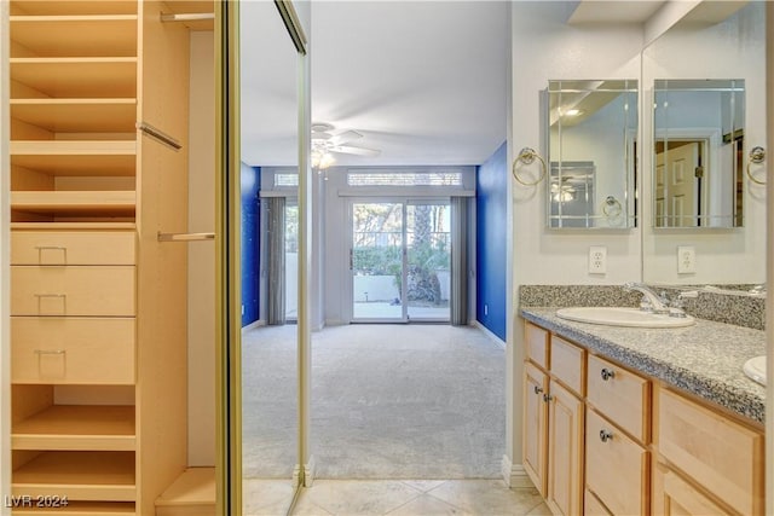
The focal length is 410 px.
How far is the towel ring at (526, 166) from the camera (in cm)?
200.2
